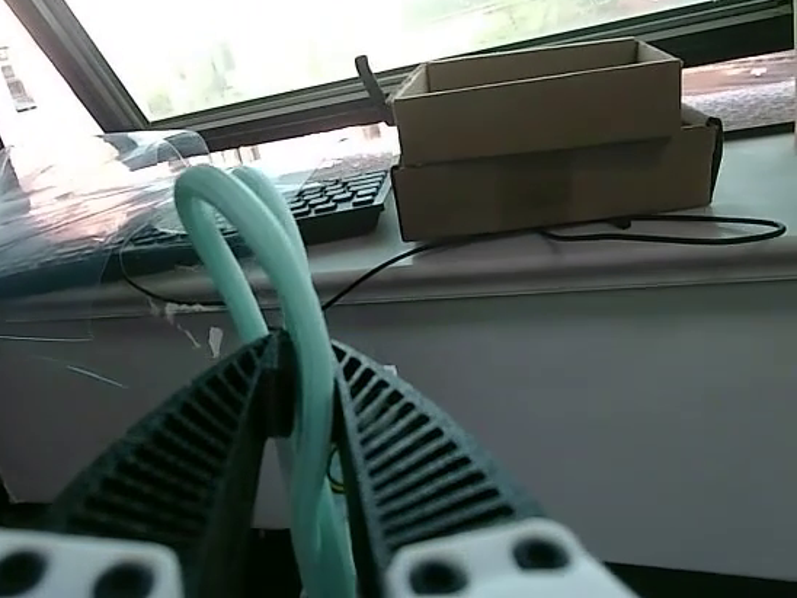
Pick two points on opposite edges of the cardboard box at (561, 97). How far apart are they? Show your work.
Real size ~ 14.7 cm
Opposite edges: (396, 117), (679, 84)
Size in pixels = sqrt((679 - 396)**2 + (117 - 84)**2) = 285 px
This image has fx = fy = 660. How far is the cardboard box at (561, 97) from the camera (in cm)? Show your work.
Depth = focal length * real size / size in pixels = 660 * 14.7 / 285 = 34.0 cm
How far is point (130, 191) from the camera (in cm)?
58.7
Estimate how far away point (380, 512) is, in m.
0.087
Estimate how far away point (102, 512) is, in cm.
8.7
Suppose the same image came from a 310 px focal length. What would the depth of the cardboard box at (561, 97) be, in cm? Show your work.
Depth = focal length * real size / size in pixels = 310 * 14.7 / 285 = 16.0 cm
